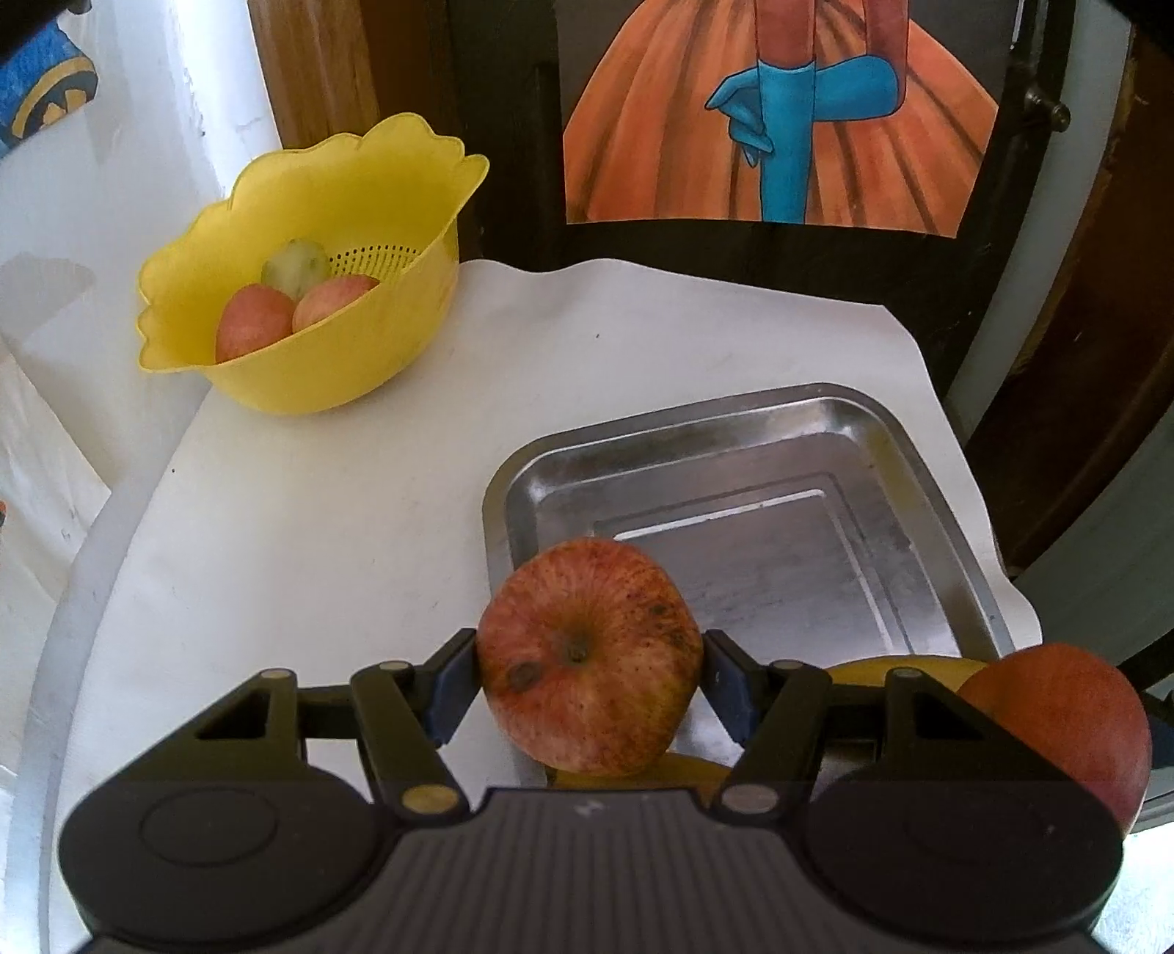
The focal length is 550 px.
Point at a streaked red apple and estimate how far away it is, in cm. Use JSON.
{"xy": [588, 641], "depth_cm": 12.4}
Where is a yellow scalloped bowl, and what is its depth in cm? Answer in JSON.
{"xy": [381, 200], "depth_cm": 29.9}
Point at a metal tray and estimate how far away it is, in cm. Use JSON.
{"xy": [800, 525], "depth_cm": 23.2}
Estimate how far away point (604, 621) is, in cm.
12.5
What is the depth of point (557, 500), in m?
0.246
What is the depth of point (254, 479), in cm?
26.4
